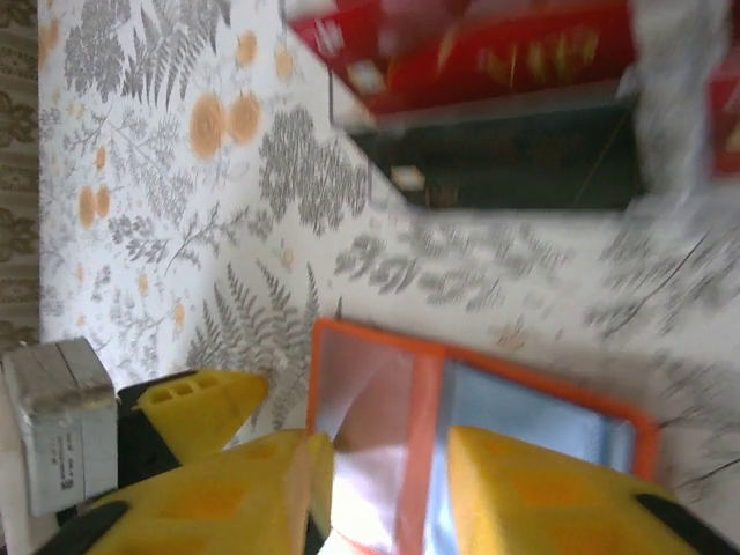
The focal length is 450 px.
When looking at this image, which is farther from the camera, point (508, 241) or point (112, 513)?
point (508, 241)

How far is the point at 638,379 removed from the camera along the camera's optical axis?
14.1 cm

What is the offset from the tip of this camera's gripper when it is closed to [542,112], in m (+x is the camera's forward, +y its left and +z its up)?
(0.015, -0.040, 0.075)

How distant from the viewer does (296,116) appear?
0.236 metres

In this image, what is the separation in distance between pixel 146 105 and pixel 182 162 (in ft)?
0.243

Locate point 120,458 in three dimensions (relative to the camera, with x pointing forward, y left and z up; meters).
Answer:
(0.204, 0.115, -0.083)

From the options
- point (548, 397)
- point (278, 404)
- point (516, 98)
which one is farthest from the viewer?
point (278, 404)

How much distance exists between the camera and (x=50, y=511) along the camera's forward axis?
0.463 ft

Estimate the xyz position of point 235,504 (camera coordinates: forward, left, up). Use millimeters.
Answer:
(65, 20, -33)

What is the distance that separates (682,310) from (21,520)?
8.31 inches

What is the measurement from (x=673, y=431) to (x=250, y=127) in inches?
9.66

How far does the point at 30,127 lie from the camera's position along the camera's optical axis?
569 mm

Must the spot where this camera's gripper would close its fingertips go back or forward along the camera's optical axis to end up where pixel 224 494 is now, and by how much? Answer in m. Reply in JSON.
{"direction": "back", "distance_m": 0.023}

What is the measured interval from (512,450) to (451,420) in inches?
3.86

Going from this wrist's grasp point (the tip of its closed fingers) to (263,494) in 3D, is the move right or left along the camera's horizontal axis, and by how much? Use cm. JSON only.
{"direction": "left", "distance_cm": 1.7}

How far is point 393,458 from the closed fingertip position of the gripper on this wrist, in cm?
10.8

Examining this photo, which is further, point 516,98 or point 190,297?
point 190,297

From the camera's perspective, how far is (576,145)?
114mm

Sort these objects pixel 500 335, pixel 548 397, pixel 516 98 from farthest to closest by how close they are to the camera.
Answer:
pixel 500 335, pixel 548 397, pixel 516 98

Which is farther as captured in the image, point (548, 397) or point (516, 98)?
point (548, 397)

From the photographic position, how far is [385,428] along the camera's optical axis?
195mm

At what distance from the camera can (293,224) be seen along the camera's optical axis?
241 millimetres

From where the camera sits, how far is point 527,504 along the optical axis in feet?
0.207

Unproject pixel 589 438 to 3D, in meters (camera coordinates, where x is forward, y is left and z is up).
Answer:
(0.138, -0.067, -0.050)

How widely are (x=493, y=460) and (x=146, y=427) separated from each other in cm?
18.9

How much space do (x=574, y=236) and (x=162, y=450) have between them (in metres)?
0.207

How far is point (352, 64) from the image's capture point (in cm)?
13.6
